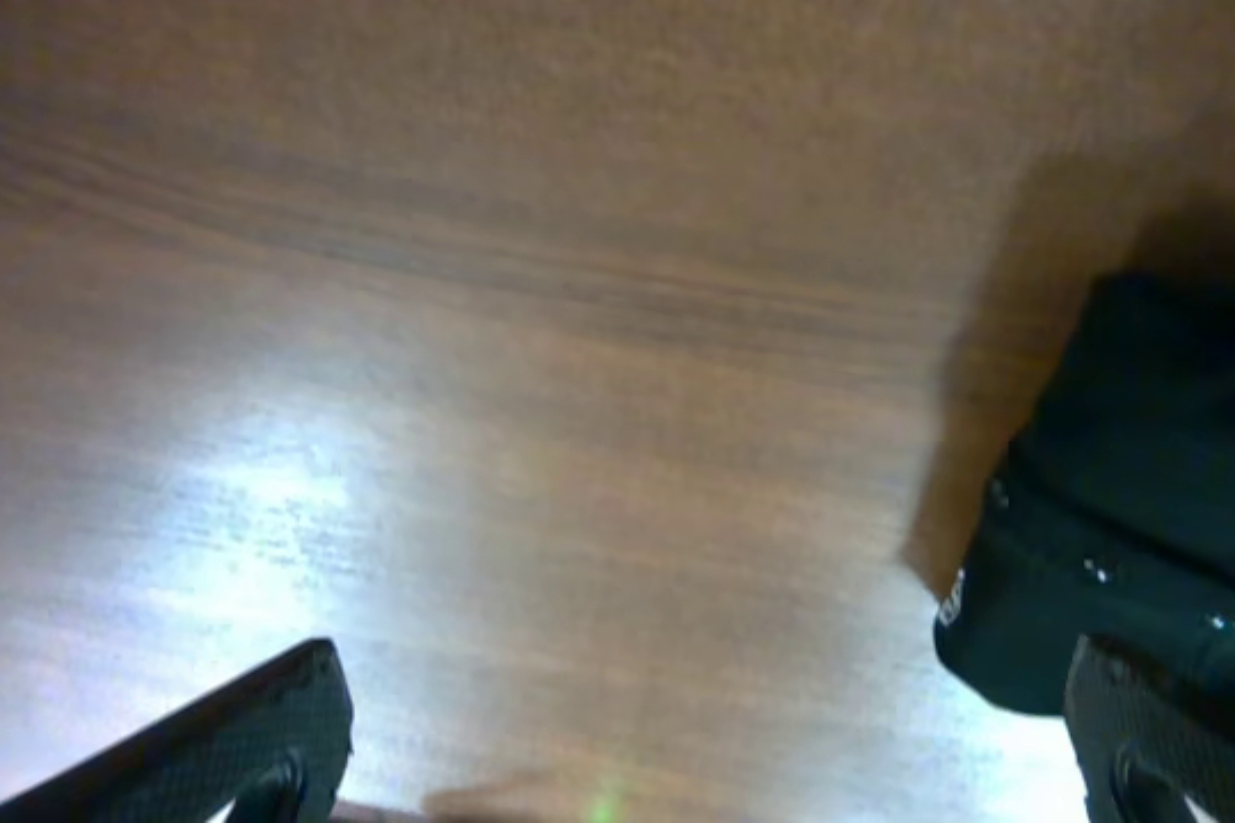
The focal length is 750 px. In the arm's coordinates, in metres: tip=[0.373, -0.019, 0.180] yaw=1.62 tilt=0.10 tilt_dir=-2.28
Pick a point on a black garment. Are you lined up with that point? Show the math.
Black garment: at (1210, 517)
Going straight down, the gripper lands at: (750, 307)
Offset right in the image ≈ 0.147 m
Offset up in the image ≈ -0.049 m
Image right, in the arm's axes = (cos(yaw), sin(yaw)) = (cos(1.62), sin(1.62)) = (-0.049, 0.999)
Image up, in the arm's axes = (-sin(yaw), cos(yaw)) = (-0.999, -0.049)
Move = offset right × image right + offset up × image up = 0.147 × (-0.049, 0.999) + (-0.049) × (-0.999, -0.049) = (0.042, 0.149) m
Goal = tip + move = (0.373, -0.019) + (0.042, 0.149) = (0.415, 0.130) m
Length of the move = √(0.042² + 0.149²) = 0.155 m
Lined up (within 0.02 m)? 0.155 ≥ 0.02, so no
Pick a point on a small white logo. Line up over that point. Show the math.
Small white logo: at (957, 590)
Going straight down, the gripper lands at: (750, 307)
Offset right in the image ≈ 0.085 m
Offset up in the image ≈ -0.106 m
Image right, in the arm's axes = (cos(yaw), sin(yaw)) = (cos(1.62), sin(1.62)) = (-0.049, 0.999)
Image up, in the arm's axes = (-sin(yaw), cos(yaw)) = (-0.999, -0.049)
Move = offset right × image right + offset up × image up = 0.085 × (-0.049, 0.999) + (-0.106) × (-0.999, -0.049) = (0.102, 0.090) m
Goal = tip + move = (0.373, -0.019) + (0.102, 0.090) = (0.475, 0.071) m
Length of the move = √(0.102² + 0.090²) = 0.136 m
Lined up before the move (within 0.02 m)? 0.136 ≥ 0.02, so no
